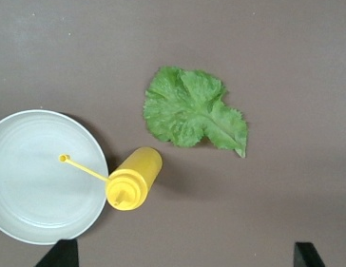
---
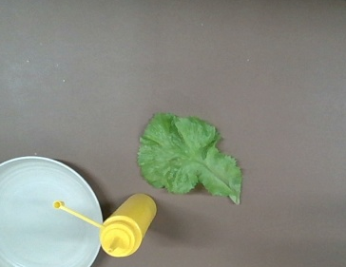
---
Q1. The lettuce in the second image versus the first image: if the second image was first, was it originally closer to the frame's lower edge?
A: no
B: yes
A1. B

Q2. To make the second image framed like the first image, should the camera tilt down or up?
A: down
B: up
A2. A

